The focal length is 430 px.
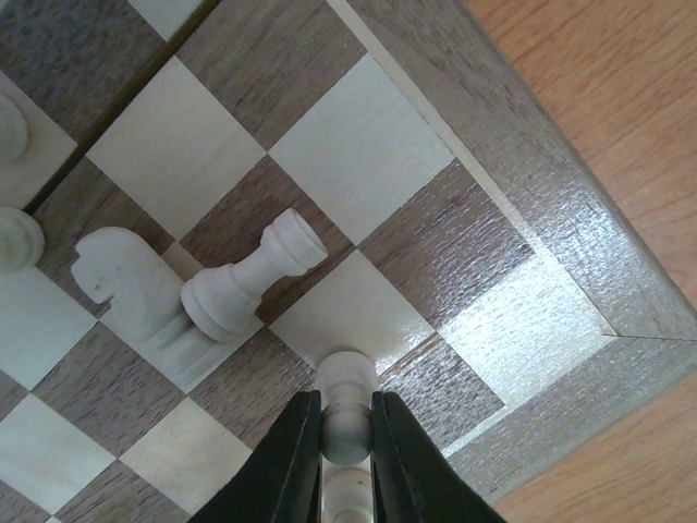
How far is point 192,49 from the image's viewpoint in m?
0.09

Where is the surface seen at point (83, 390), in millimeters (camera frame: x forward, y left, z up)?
(113, 70, -34)

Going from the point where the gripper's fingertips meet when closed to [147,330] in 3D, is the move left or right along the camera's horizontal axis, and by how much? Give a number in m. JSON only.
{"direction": "left", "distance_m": 0.043}

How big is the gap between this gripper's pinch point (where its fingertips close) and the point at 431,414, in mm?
31

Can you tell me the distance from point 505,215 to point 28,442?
142 millimetres

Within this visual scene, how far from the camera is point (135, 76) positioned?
9.1 centimetres

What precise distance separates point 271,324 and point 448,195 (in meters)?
0.05

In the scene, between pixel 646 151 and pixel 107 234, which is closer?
pixel 107 234

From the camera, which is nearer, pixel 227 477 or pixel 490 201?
pixel 490 201

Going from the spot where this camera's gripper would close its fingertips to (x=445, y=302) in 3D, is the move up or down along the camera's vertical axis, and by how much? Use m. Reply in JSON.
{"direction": "up", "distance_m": 0.025}

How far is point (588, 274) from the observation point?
10.3cm

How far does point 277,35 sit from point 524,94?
0.05 metres

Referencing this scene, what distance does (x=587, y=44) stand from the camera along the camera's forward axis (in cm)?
11.1

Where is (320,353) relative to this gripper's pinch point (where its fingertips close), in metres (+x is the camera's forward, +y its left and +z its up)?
(0.015, 0.007, 0.011)

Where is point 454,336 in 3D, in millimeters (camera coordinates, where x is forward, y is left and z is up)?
(108, -28, -18)

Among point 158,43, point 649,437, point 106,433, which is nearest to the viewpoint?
point 158,43

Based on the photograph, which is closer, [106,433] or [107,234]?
[107,234]

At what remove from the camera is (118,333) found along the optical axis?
0.11m

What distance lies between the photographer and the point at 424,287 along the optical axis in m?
0.10

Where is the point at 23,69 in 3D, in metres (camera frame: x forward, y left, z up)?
(0.091, 0.069, 0.042)

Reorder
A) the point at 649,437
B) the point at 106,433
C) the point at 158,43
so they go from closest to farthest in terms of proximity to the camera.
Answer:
1. the point at 158,43
2. the point at 106,433
3. the point at 649,437

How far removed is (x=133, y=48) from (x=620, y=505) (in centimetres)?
20.6

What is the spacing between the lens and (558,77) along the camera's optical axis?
11.4cm

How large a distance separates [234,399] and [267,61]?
0.08 metres

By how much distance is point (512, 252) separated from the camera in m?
0.10

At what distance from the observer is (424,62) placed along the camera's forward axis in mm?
90
